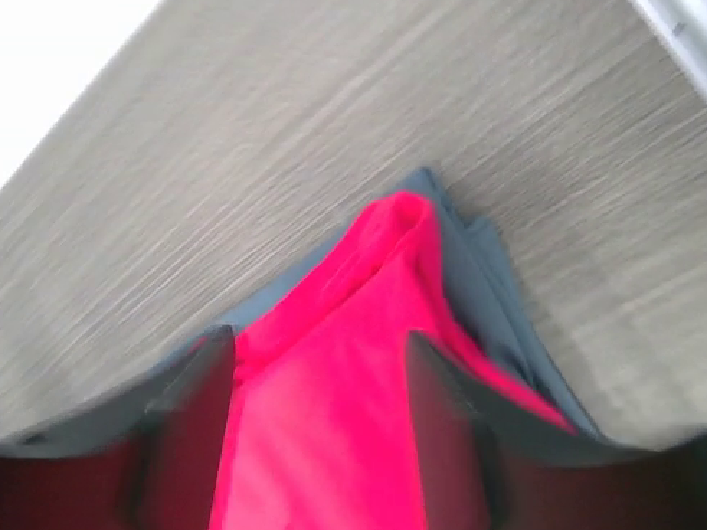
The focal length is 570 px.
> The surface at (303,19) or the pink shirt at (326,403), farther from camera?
surface at (303,19)
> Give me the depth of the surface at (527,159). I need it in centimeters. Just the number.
28.2
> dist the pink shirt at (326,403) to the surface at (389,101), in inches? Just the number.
6.5
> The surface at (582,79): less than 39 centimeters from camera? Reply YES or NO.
YES
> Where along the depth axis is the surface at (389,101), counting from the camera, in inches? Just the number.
12.3
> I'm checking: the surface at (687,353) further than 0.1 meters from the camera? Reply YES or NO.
YES
